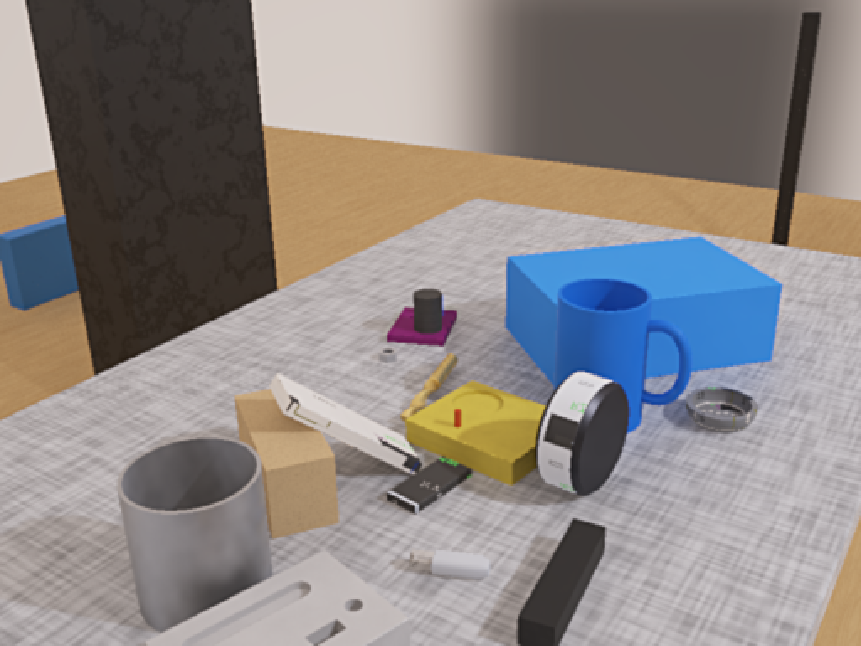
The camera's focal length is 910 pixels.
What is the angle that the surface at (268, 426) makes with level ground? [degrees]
0 deg
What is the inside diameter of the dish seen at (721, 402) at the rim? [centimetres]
5 centimetres
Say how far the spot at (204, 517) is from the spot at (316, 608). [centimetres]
8 centimetres
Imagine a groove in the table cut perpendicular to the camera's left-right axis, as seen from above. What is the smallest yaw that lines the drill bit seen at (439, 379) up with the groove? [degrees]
20 deg
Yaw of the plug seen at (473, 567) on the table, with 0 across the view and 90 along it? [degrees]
12 deg
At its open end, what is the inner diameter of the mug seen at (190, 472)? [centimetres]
8 centimetres
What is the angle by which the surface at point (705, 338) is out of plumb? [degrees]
0 deg
